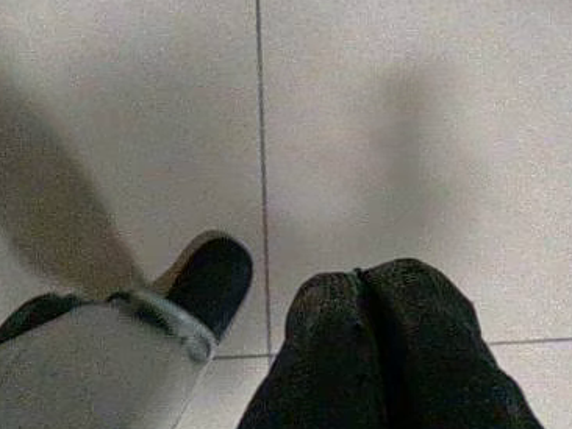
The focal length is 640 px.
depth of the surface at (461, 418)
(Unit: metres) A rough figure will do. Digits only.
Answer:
0.06
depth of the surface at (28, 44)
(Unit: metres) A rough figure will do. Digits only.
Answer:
0.61
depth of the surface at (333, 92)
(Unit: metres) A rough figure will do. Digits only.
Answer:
0.62
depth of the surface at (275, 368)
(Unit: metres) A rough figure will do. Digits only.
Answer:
0.07
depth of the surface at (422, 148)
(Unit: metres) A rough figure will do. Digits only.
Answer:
0.62
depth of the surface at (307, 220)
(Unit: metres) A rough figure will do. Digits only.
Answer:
0.61
